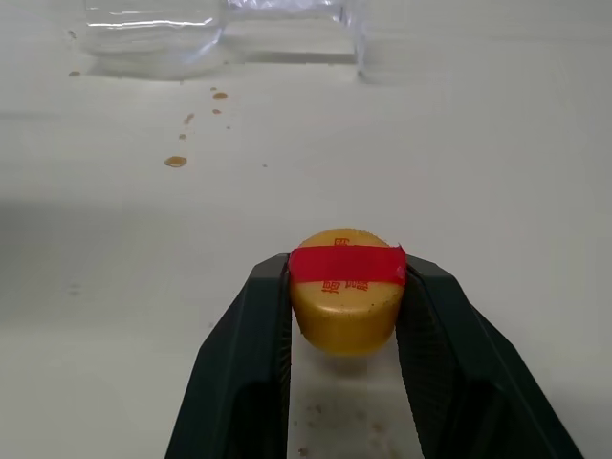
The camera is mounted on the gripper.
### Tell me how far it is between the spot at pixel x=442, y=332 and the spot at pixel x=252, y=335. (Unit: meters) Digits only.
0.033

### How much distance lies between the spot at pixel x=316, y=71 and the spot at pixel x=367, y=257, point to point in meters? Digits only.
0.193

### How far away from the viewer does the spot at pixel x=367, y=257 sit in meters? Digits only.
0.088

